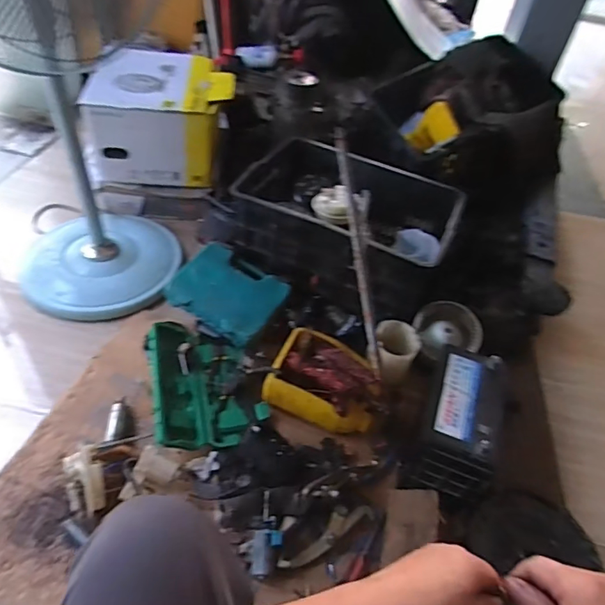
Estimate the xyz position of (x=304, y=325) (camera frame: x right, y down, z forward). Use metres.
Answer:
(0.004, 0.052, 1.085)

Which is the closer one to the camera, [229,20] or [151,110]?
[151,110]

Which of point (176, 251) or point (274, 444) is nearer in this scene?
point (274, 444)

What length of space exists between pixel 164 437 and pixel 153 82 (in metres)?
0.97

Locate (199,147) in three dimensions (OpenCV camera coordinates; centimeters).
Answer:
(-27.8, -42.0, 129.1)

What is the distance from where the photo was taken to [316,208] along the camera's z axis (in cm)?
116.6

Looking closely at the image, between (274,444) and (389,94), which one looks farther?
(389,94)

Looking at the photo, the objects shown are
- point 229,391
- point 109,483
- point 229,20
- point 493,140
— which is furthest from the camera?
point 229,20

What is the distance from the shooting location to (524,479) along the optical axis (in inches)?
39.32

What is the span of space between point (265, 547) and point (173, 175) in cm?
97.8

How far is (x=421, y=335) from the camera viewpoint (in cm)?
106.7

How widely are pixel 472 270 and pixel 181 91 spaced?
0.92 metres

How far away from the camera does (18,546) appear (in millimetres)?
791

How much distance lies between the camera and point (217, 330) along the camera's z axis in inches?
42.24

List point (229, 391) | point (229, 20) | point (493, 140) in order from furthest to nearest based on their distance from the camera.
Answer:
point (229, 20) → point (493, 140) → point (229, 391)

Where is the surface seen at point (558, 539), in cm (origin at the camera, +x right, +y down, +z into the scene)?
(45.9, 42.4, 85.4)

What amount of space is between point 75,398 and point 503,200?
1282 mm

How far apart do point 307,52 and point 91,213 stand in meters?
0.94

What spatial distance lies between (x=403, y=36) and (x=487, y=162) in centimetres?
72.9

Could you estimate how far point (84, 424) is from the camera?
36.84 inches

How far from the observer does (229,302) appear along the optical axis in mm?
1083

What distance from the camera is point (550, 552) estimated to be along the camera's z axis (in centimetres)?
84.7

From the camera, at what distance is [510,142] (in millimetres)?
1418
